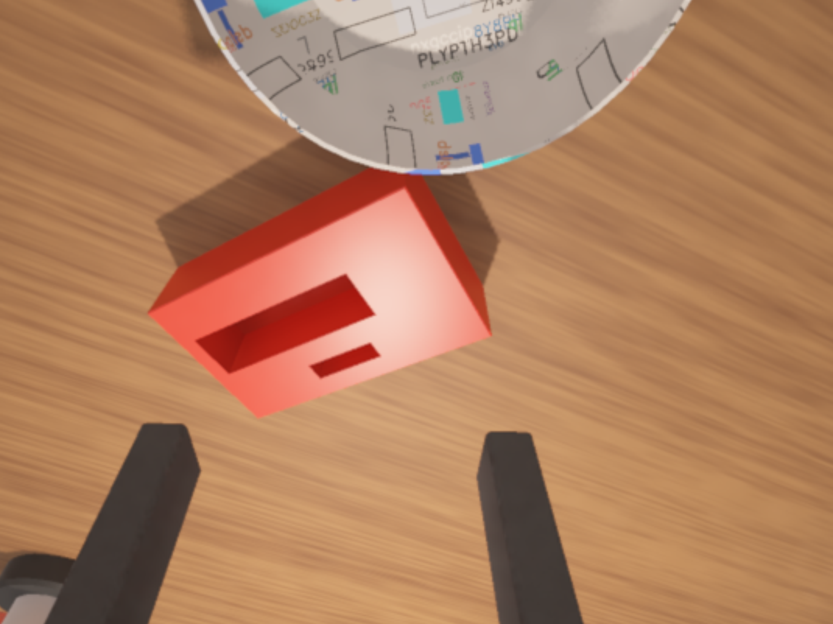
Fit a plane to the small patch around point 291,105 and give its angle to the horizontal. 72°
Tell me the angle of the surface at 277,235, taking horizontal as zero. 90°
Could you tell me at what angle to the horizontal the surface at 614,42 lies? 60°
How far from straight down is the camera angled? 40°
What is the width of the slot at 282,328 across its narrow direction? 0.02 m
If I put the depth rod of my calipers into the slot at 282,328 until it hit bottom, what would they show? 0.02 m
